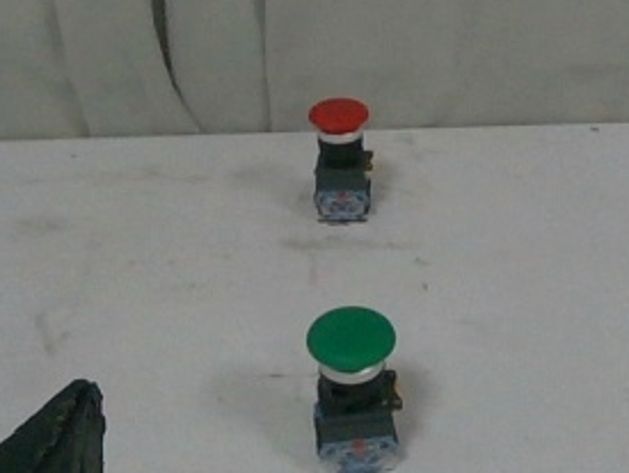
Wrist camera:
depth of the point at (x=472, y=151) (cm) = 67.1
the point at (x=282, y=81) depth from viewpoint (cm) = 67.9
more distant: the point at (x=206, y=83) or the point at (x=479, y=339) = point at (x=206, y=83)
